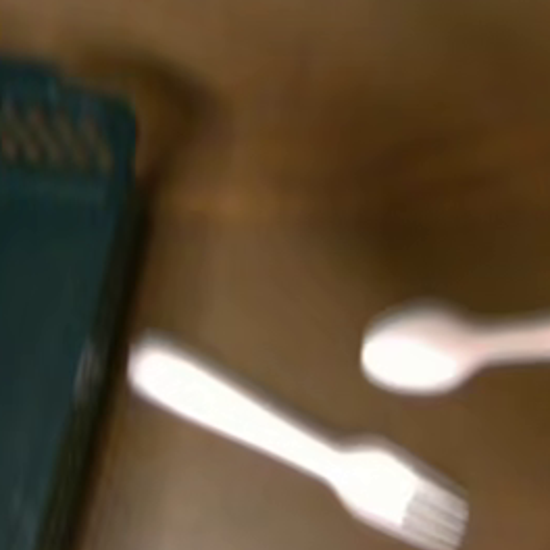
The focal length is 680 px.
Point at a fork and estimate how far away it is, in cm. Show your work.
Position in the image: (401, 498)
Edges: (129, 360), (463, 527)
Size in the image = √((463 - 129)² + (527 - 360)²) = 373 px
Physical size ≈ 16.3 cm
Depth = focal length × physical size / size in the image = 680 × 16.3 / 373 = 29.7 cm
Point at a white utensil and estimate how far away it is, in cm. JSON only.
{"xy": [428, 344], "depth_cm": 30.6}
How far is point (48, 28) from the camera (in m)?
0.389
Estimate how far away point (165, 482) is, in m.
0.299
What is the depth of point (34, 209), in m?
0.348
